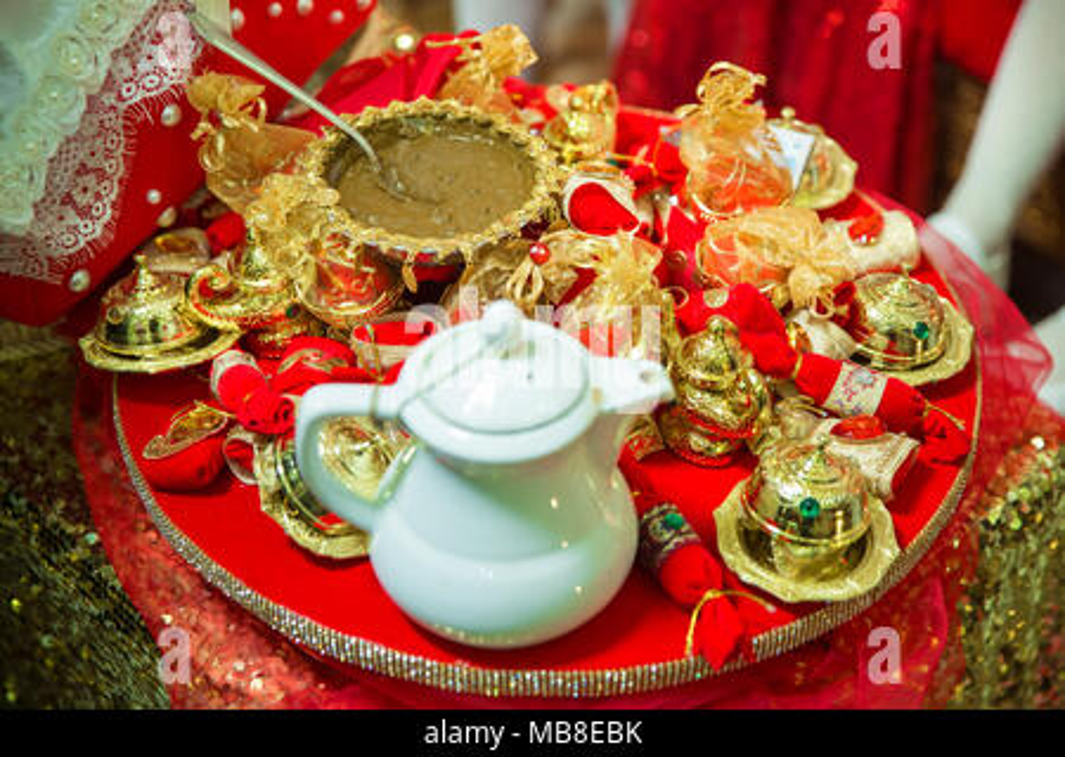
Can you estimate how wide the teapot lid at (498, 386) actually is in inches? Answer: 3.6
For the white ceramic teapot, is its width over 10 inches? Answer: No.
